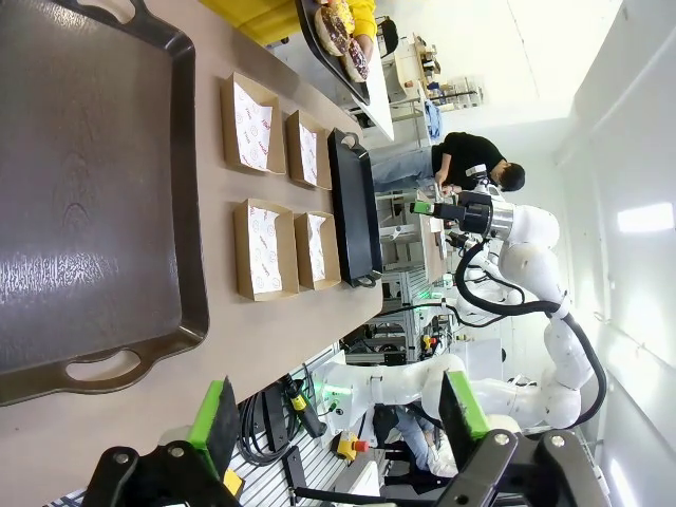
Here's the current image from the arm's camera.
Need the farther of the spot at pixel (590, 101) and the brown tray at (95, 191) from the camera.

the spot at pixel (590, 101)

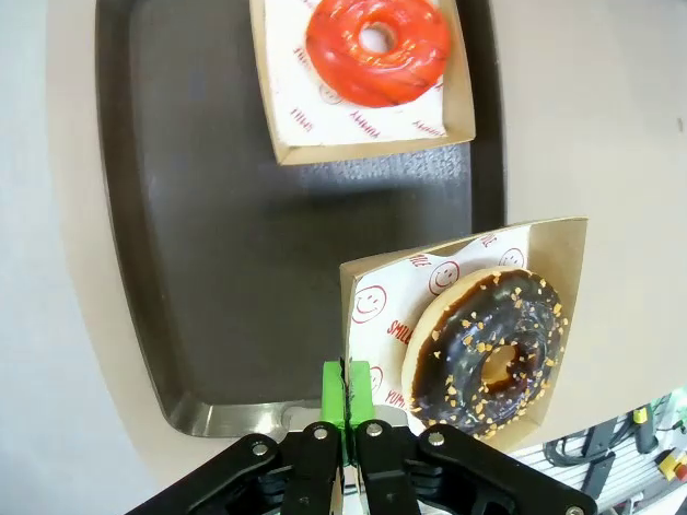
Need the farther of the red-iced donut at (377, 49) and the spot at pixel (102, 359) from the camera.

the spot at pixel (102, 359)

